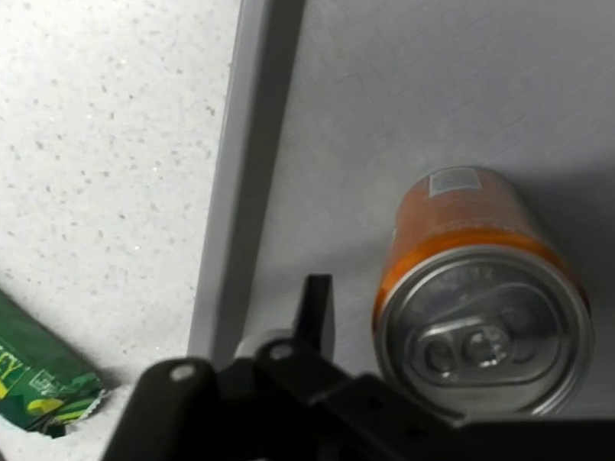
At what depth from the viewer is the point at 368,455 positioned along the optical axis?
84 mm

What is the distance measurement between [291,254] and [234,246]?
1.00 inches

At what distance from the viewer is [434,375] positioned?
0.475 ft

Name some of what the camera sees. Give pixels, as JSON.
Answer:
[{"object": "pale rounded form", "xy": [258, 340]}]

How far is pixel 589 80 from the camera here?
8.31 inches

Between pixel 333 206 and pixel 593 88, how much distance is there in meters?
0.117

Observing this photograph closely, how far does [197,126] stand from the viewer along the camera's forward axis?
0.247 m

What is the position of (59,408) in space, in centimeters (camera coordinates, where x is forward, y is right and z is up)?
(27.4, -11.3, -8.2)

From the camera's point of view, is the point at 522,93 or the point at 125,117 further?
the point at 125,117

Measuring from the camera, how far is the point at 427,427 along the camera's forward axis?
8.5 cm

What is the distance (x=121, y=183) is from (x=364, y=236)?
109 mm

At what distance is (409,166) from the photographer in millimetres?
235

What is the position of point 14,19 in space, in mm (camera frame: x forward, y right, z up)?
(249, -119, 87)

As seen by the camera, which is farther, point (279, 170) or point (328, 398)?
point (279, 170)

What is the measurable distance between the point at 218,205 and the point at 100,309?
0.266ft

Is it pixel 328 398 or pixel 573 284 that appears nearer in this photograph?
pixel 328 398

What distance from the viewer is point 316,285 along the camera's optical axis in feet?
0.491

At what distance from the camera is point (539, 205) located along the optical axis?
22.8 centimetres
